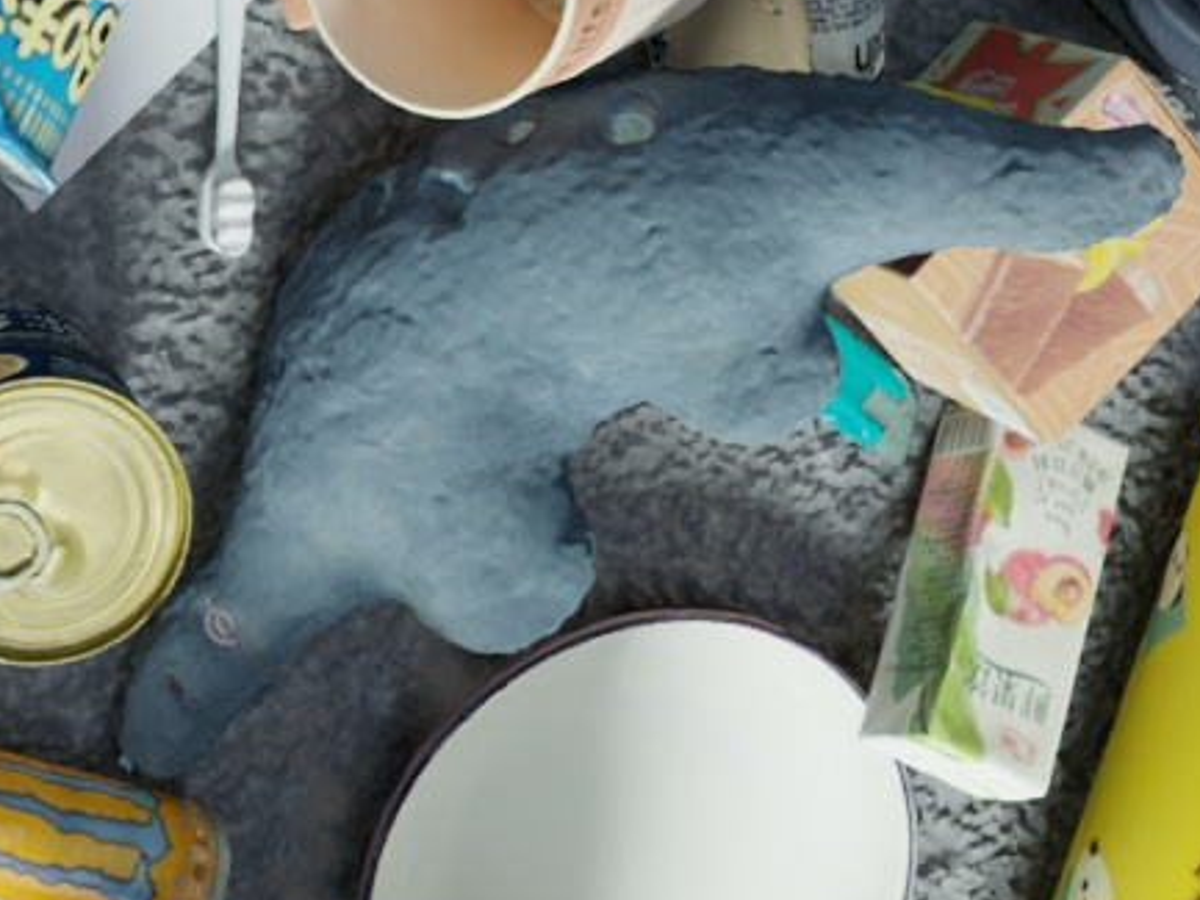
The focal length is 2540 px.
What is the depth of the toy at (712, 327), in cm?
72.4
